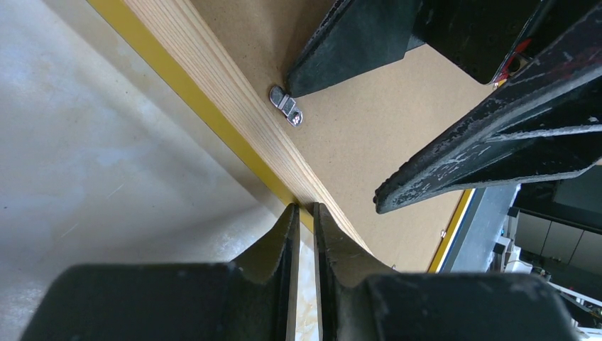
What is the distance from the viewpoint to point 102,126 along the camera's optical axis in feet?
0.302

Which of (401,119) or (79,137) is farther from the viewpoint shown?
(401,119)

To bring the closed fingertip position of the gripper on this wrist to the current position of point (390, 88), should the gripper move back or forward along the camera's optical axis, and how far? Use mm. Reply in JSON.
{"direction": "forward", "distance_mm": 50}

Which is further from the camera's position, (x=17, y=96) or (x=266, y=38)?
(x=266, y=38)

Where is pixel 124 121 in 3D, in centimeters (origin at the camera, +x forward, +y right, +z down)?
(9.6, -5.7, -1.6)

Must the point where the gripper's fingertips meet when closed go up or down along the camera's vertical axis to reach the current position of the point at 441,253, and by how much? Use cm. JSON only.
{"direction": "down", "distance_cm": 8.5}

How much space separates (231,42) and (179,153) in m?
0.044

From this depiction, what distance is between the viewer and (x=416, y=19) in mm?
138

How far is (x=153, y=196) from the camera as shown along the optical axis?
10.9cm

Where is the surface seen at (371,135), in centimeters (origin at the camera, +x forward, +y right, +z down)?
(19.6, 4.2, -2.2)

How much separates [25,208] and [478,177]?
0.451ft

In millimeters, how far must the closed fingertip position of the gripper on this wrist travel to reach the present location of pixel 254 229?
27

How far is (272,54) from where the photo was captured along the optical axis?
0.123 m

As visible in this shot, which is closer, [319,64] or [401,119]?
[319,64]

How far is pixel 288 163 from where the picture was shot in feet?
0.426

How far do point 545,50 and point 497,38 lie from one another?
5.8 cm

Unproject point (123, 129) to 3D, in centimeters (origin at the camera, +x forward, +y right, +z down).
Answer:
(9.7, -5.8, -1.3)

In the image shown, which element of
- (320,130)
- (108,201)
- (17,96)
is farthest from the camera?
(320,130)

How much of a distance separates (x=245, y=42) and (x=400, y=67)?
12.7 centimetres

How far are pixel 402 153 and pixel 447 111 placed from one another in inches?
3.33

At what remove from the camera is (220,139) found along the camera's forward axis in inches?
4.84

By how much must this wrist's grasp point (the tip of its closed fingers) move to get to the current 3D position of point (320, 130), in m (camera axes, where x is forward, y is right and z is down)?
(0.008, 0.007, -0.040)

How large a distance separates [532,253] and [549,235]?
296 mm

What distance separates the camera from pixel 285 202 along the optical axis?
0.512 ft

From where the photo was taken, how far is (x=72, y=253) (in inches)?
3.72

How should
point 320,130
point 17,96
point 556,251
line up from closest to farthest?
point 17,96, point 320,130, point 556,251

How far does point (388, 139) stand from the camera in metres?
0.213
